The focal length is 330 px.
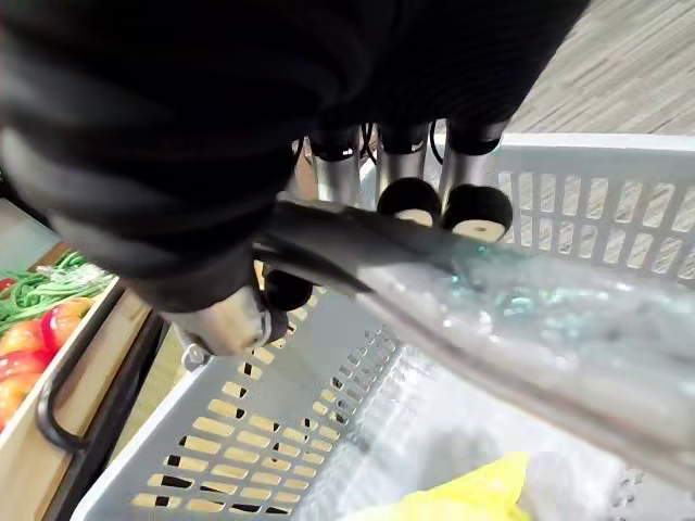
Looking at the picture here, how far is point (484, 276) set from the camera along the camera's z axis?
73mm

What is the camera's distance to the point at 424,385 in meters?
0.316

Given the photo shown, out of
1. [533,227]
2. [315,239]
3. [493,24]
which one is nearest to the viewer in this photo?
[493,24]

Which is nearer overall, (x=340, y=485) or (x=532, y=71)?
(x=532, y=71)

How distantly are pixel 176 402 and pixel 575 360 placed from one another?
0.655ft

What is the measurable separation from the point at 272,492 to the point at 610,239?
308 millimetres

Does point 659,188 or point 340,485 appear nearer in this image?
point 659,188

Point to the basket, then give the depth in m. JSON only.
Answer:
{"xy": [609, 206], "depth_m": 0.205}

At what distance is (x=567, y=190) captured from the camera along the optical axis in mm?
213

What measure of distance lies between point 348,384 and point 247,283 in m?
0.239

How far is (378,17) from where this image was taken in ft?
0.174

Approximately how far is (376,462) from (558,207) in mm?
250

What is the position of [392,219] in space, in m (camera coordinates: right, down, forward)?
(0.014, -0.014, 0.087)

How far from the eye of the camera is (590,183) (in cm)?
20.1

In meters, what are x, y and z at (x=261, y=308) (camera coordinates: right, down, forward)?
(-0.024, 0.011, 0.100)

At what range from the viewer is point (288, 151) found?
0.208ft

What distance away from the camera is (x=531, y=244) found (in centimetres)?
25.7

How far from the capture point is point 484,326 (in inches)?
2.63
